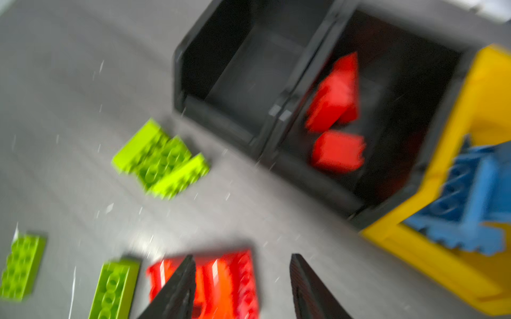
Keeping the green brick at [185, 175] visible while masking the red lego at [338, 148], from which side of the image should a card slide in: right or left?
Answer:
right
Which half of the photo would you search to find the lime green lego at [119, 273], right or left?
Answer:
left
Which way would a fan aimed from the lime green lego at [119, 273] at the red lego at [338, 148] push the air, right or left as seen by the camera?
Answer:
right
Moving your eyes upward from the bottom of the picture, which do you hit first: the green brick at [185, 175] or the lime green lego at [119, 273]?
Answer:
the lime green lego
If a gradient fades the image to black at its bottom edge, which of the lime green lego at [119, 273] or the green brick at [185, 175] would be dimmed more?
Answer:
the lime green lego
